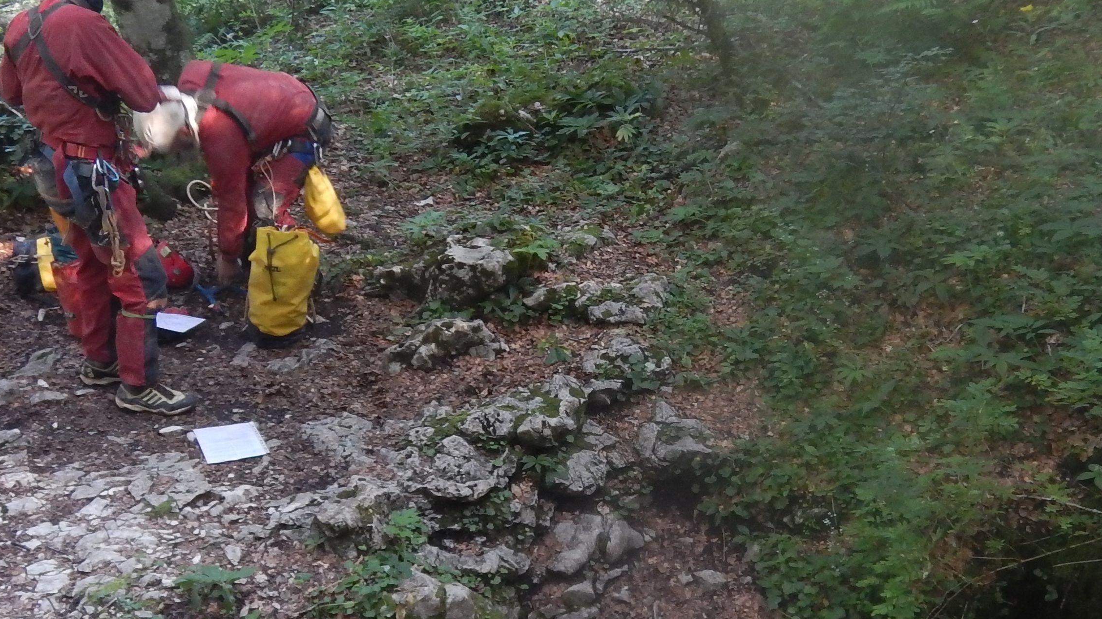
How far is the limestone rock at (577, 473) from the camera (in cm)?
586.7
